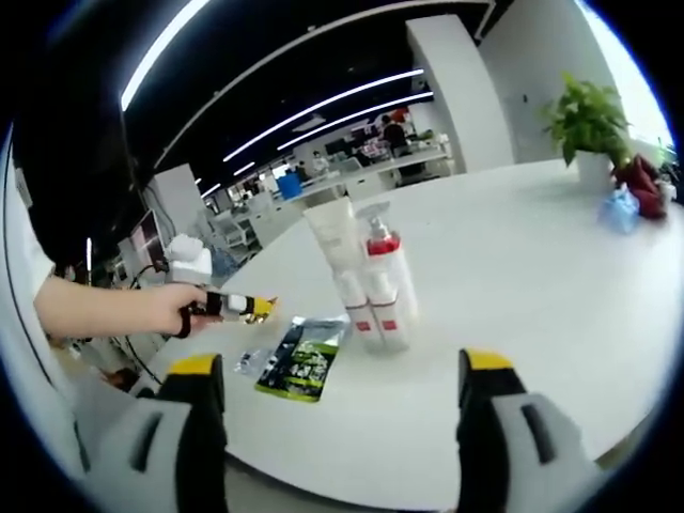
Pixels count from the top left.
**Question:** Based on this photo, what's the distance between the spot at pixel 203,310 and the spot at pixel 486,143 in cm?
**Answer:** around 292.8 cm

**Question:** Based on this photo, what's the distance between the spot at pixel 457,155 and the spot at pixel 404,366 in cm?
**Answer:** around 285.5 cm

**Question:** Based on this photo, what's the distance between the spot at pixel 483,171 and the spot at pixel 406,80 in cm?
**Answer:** around 533.8 cm

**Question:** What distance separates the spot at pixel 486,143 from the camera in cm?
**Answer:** around 197.9 cm

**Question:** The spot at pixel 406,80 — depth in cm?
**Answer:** around 423.2 cm

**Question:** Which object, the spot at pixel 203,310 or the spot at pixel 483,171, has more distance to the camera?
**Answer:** the spot at pixel 483,171

